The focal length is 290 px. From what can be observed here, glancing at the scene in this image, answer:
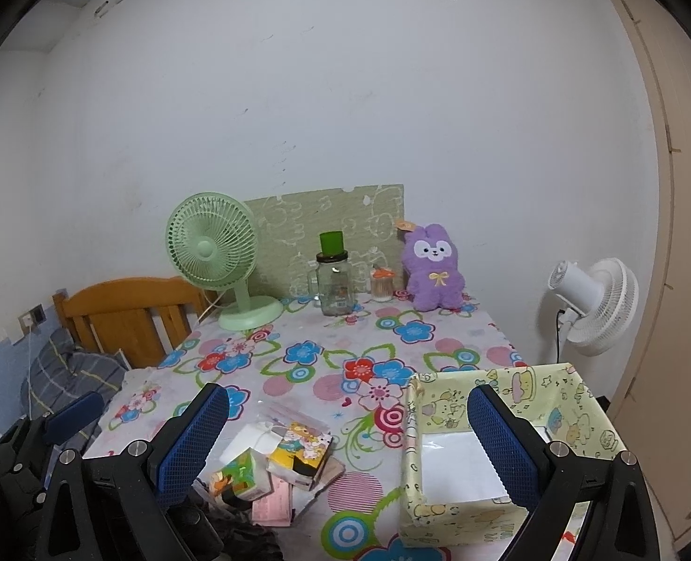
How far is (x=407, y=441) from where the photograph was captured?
0.642 feet

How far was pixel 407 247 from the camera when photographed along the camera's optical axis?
683mm

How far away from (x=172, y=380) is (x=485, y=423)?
0.545 meters

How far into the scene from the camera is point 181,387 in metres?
0.433

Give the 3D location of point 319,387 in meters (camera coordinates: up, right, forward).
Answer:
(-0.163, -0.040, 0.418)

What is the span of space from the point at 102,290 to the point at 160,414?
0.767 m

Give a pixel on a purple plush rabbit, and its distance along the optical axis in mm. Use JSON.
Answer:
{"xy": [432, 269], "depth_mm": 627}

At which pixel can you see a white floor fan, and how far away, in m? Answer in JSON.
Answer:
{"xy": [593, 306], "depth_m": 0.548}

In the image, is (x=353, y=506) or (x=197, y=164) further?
(x=197, y=164)

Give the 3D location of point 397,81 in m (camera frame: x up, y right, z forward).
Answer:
(0.515, 0.130, 0.605)

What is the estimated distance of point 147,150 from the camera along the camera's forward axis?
67.1cm

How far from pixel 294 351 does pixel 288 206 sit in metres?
0.385

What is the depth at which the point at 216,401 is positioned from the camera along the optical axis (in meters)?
0.092

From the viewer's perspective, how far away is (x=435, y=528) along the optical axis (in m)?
0.136

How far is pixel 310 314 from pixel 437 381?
0.445 metres

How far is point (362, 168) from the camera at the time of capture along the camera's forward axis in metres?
0.686

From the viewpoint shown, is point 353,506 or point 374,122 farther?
point 374,122

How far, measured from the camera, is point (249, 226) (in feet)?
1.788

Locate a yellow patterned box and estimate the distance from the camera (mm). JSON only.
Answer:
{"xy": [461, 524], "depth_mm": 133}

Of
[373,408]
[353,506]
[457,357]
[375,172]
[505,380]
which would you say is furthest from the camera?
[375,172]
